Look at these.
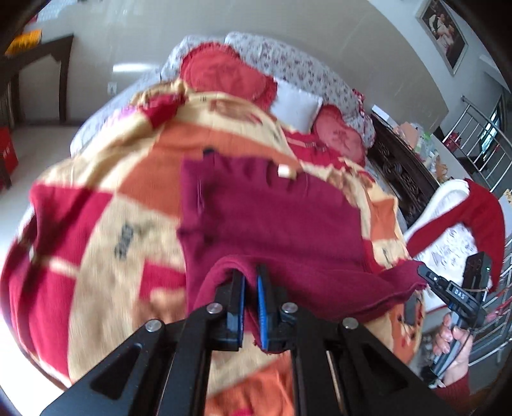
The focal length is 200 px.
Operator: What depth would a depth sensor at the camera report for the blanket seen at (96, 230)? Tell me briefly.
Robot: The depth is 20.2cm.
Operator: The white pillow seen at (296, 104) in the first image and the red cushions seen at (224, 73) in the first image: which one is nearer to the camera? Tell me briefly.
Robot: The red cushions is closest.
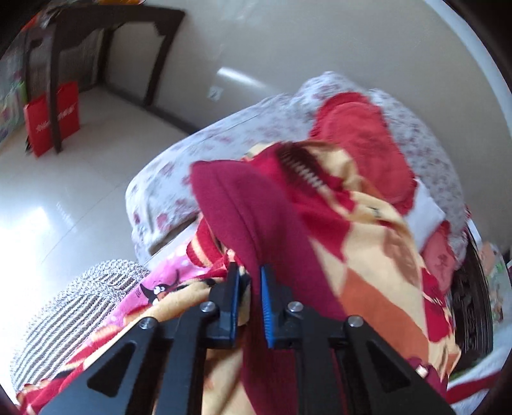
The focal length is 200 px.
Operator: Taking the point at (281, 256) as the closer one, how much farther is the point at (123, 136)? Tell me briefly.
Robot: The point at (123, 136) is farther by 74.9cm.
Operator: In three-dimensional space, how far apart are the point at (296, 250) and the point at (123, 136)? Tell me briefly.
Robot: Just about 117.3cm.
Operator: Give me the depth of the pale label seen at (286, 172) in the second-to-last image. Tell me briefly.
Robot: I'd estimate 40.0cm.
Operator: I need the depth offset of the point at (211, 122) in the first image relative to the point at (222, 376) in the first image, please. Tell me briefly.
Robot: Something like 24.4cm.
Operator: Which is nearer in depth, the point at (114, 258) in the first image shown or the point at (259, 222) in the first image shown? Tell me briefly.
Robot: Looks like the point at (114, 258) in the first image shown.
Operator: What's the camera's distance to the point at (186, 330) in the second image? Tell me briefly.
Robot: 6.1cm from the camera.
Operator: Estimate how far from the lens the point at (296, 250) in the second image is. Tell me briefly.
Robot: That's 16.4cm.
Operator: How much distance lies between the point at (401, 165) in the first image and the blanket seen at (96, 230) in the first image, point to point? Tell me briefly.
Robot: About 156.4cm.
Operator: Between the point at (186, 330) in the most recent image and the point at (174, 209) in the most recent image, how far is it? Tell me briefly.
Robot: I'd say 19.4cm.
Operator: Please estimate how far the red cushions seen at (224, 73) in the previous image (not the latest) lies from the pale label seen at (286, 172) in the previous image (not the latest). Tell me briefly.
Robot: My estimate is 59.5cm.
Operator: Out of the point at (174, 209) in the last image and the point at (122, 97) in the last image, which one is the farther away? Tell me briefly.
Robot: The farther one is the point at (122, 97) in the last image.
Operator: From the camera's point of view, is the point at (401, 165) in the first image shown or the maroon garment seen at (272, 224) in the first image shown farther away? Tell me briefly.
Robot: The farther one is the point at (401, 165) in the first image shown.
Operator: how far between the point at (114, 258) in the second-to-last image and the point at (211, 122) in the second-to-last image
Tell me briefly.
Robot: My estimate is 35.7cm.
